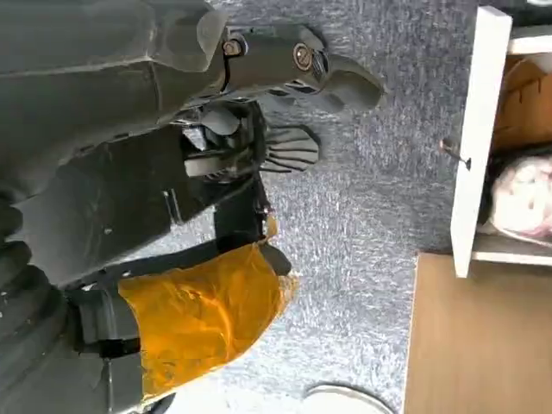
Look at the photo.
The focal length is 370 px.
Q1. Which is the closer of the two, the surface at (x=61, y=204) or the surface at (x=475, y=312)?
A: the surface at (x=61, y=204)
B: the surface at (x=475, y=312)
A1. A

Q2. Depth to the surface at (x=383, y=157), please.
A: 1.162 m
B: 0.715 m
C: 0.440 m
D: 0.271 m
A2. B

Q3. Give the depth of the surface at (x=538, y=398) relative to the camera.
A: 0.293 m
B: 0.510 m
A3. B

